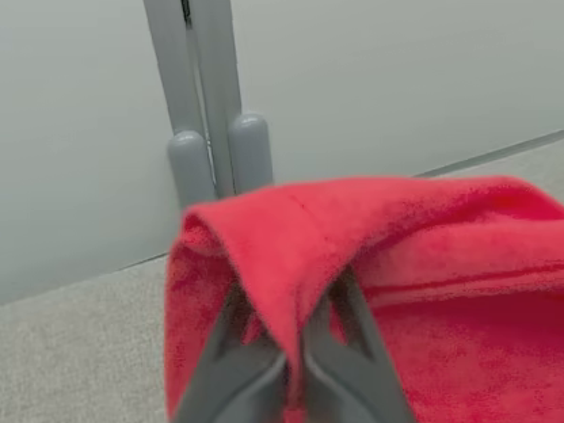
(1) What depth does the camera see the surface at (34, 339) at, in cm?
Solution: 33.8 centimeters
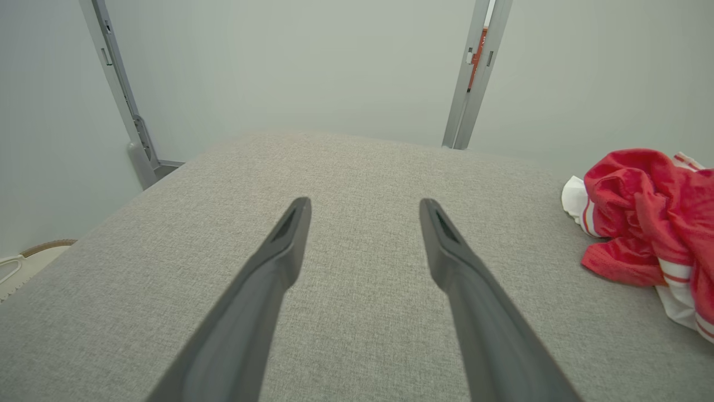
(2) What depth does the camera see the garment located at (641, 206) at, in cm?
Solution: 22.5 centimeters
